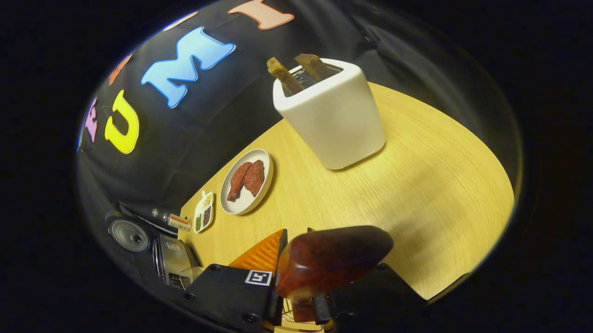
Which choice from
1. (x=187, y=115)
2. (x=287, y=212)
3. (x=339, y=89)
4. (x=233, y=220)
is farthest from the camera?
(x=187, y=115)

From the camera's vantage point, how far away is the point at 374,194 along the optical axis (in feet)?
0.632

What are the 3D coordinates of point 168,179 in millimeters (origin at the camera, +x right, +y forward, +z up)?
(-704, 591, -56)

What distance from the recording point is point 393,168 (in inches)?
7.61

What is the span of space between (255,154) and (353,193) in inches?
11.93

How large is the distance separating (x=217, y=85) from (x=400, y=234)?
2.228ft

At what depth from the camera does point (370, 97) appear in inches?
5.59

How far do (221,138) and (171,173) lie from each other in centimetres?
37.9

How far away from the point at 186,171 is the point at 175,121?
302mm

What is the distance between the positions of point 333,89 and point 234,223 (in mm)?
384

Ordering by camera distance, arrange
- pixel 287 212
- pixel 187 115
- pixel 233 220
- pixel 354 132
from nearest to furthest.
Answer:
pixel 354 132
pixel 287 212
pixel 233 220
pixel 187 115

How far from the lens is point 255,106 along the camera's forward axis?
20.44 inches

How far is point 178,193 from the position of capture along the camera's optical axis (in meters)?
0.671

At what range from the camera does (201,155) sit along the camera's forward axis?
1.923 feet

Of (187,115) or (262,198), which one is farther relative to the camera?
(187,115)

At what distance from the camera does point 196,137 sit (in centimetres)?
52.0

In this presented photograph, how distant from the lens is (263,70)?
16.74 inches

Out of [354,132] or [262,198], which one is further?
[262,198]

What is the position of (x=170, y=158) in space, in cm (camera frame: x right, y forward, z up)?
(-61.1, 52.6, 6.8)

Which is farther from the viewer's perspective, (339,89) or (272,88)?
(272,88)

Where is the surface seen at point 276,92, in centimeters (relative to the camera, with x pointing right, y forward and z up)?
(-3.0, 19.0, 13.2)

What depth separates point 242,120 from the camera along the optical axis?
1.784 ft

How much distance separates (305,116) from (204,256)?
1.798ft
